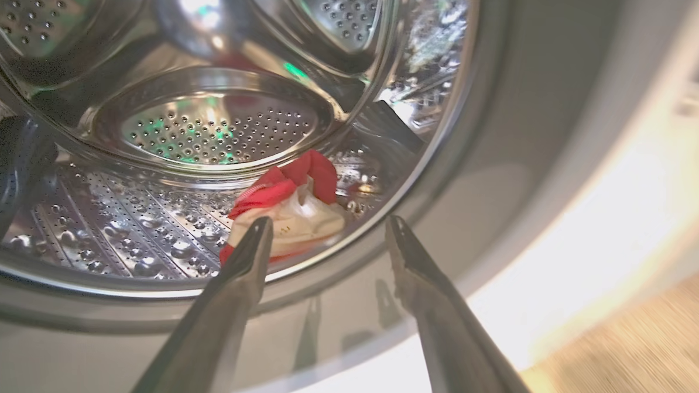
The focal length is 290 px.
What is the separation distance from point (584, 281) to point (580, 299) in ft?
0.062

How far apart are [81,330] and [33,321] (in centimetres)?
2.6

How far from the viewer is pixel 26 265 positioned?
174 mm

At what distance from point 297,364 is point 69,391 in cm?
12.3

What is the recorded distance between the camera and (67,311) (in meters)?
0.177

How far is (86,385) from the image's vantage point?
14.8 cm

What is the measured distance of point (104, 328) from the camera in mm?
181

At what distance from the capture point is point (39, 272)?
179mm

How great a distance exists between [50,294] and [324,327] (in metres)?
0.185

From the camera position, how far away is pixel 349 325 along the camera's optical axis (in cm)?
19.2

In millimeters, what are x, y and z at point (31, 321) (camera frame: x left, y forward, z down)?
(191, 157, 76)

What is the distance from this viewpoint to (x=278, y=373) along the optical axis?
180 millimetres

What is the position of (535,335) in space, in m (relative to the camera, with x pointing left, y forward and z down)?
(-0.127, 0.200, 0.095)

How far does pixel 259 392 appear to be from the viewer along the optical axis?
17.3cm

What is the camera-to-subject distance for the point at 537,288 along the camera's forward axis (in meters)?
0.162

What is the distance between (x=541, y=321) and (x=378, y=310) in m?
0.106

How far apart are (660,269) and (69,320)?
357 millimetres

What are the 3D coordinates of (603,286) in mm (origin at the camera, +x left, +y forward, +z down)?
(-148, 168, 52)
